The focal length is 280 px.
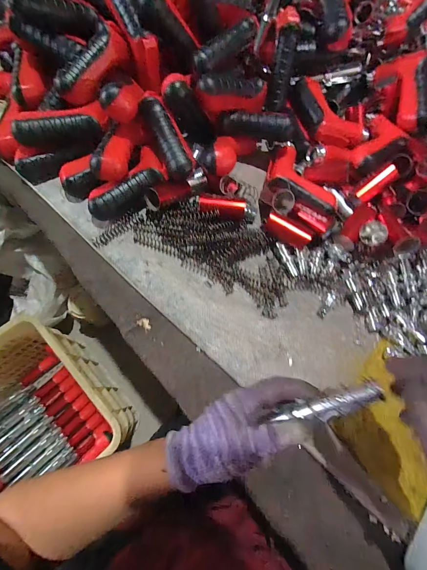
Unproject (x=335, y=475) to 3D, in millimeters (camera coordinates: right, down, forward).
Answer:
(138, 215, 313)

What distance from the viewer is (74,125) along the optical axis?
14.62 inches

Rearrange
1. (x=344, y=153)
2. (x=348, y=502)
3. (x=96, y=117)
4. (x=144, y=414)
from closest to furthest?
(x=348, y=502) → (x=96, y=117) → (x=344, y=153) → (x=144, y=414)

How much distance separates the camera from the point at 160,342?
0.342 m

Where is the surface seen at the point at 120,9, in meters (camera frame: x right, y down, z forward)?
(-0.121, -0.359, 0.362)

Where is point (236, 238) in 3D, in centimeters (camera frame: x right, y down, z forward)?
(3.2, -6.4, 38.2)

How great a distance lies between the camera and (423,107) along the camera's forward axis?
410 mm

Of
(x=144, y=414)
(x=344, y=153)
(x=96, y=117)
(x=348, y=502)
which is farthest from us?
(x=144, y=414)

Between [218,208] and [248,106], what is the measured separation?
6.48 inches

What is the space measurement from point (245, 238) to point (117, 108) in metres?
0.226

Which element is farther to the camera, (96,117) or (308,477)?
(96,117)

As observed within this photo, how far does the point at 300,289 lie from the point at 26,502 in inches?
14.48

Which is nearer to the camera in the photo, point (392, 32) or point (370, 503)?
point (370, 503)

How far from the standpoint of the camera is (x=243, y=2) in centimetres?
40.5

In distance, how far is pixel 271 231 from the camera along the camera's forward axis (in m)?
0.379

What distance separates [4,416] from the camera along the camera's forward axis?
29.85 inches

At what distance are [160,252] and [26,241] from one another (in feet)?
1.953

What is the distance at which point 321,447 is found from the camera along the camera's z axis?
1.044 feet

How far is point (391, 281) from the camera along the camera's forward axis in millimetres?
375

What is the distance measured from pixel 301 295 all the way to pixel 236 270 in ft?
0.313

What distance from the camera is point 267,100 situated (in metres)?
0.443

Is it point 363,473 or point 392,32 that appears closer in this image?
point 363,473

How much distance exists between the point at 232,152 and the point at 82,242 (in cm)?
23.2
